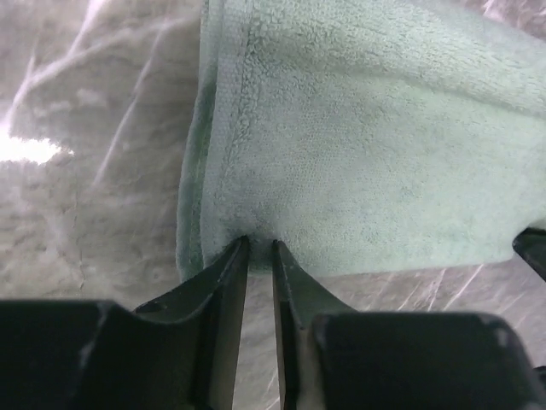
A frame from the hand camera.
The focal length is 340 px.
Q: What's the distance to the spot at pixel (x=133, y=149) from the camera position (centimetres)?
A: 12.1 cm
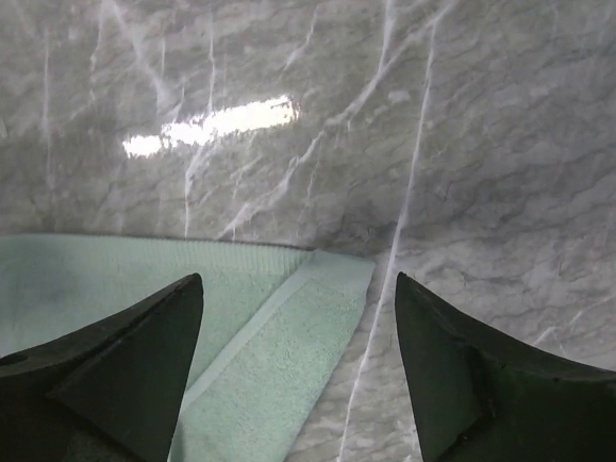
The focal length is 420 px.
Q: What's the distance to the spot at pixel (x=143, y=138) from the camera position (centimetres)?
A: 20.8 cm
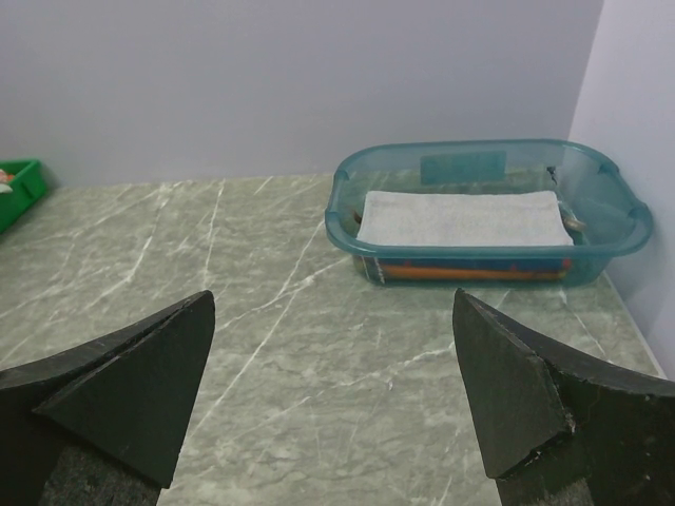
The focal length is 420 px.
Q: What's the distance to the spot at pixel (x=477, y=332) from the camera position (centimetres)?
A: 12.0 cm
